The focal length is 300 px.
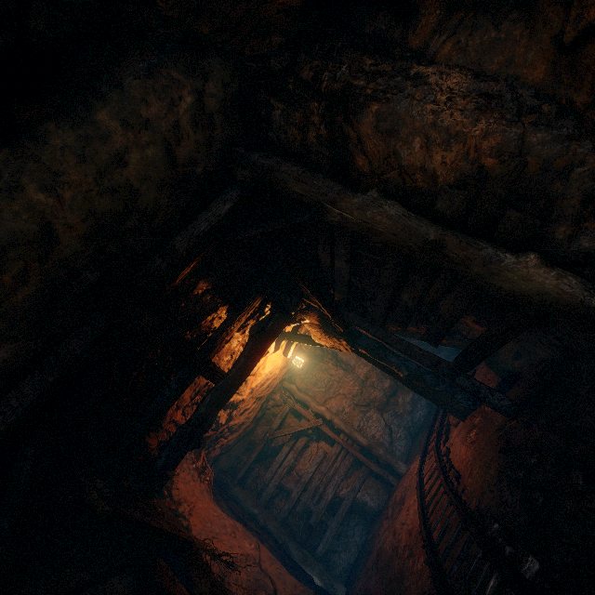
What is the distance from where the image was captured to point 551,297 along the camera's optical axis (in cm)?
218

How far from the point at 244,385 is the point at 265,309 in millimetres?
2624

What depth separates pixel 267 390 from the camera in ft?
30.0

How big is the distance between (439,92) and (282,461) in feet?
32.7

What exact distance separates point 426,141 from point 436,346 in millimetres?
2865

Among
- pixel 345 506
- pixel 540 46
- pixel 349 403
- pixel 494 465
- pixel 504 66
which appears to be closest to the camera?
pixel 540 46

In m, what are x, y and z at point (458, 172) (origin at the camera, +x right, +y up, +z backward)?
(1.38, 1.07, -2.55)

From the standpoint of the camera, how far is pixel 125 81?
2.82 meters

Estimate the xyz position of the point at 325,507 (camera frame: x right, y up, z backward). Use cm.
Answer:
(83, -617, -875)

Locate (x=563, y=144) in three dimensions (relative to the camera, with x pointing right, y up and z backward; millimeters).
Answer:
(1908, 1095, -2131)

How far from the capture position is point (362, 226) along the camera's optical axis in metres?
2.84

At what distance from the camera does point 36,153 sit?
250 centimetres

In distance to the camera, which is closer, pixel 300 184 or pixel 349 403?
pixel 300 184

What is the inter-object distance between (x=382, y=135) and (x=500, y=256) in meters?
1.50

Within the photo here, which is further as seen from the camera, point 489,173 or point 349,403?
point 349,403

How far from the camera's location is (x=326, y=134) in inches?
126

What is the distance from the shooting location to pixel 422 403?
34.4 ft

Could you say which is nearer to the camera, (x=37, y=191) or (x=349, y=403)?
(x=37, y=191)

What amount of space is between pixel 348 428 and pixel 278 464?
2.49 metres

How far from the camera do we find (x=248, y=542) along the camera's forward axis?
6.71 meters

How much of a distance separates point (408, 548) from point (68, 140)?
24.4ft

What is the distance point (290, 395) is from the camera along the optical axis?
10.5m

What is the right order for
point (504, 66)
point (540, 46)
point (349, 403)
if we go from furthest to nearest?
point (349, 403)
point (504, 66)
point (540, 46)
